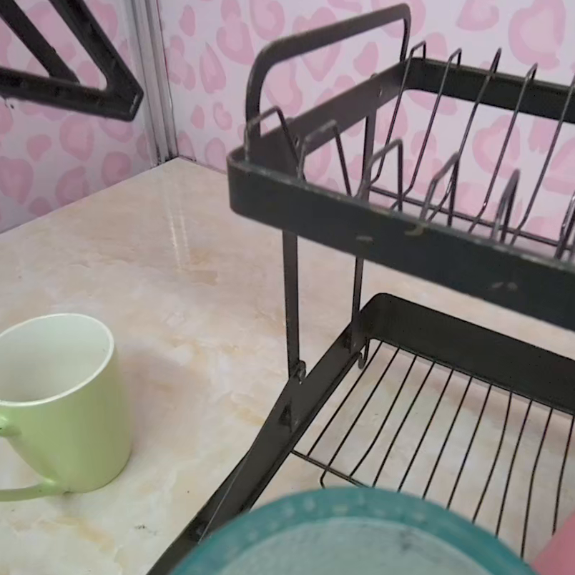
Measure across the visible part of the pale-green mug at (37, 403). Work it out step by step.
Physical size ≈ 11.4 cm
Opposite edges: (27, 320), (48, 494)
Size in the image = sqrt((48 - 27)^2 + (494 - 320)^2) = 175 px
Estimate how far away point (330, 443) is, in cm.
40.1
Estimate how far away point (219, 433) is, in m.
0.41
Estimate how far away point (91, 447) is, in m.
0.33
